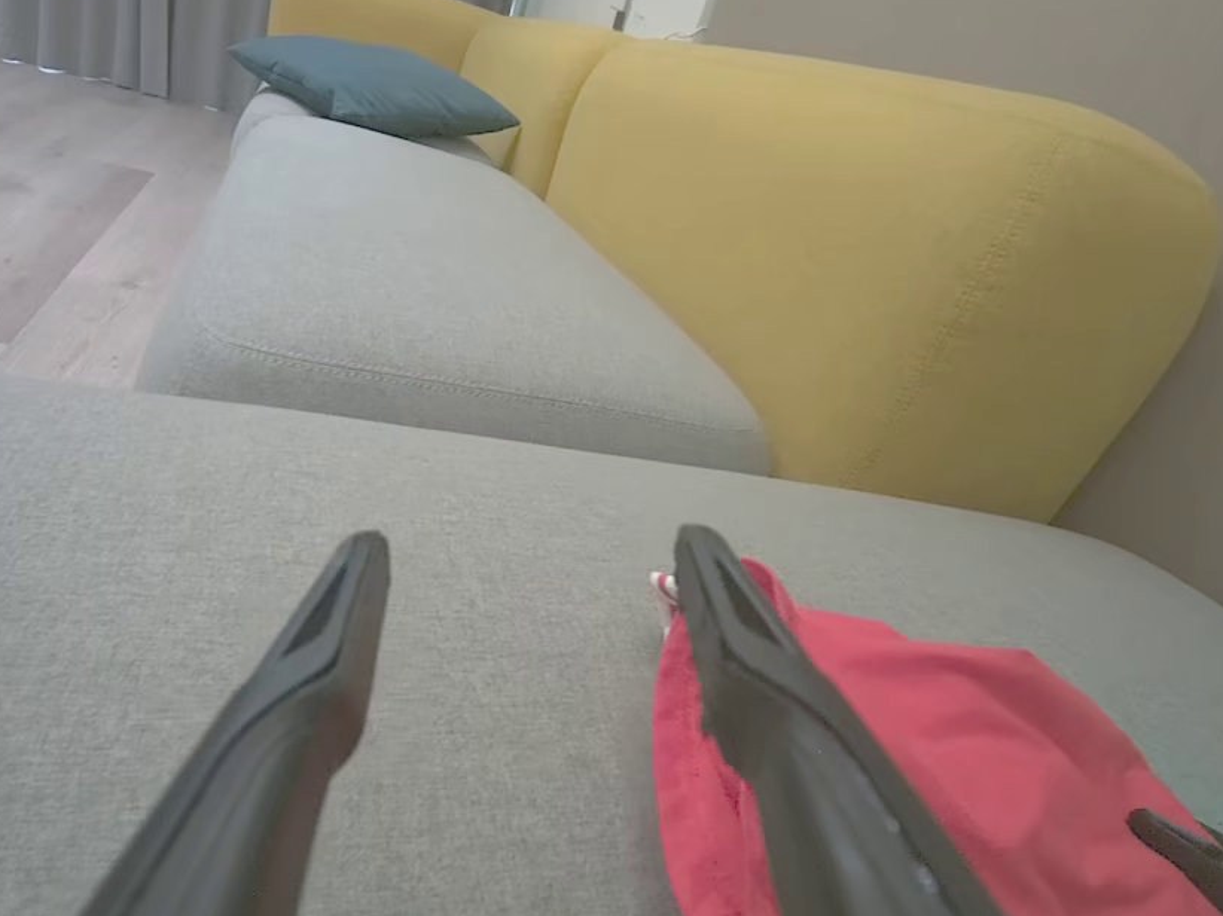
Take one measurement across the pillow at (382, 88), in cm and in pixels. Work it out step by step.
Real size: about 65.4 cm
Opposite edges: (229, 49), (518, 123)
Apparent size = sqrt((518 - 229)^2 + (123 - 49)^2) = 298 px
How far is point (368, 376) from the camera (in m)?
0.551
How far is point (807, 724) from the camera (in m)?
0.073
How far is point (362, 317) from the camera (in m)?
0.581
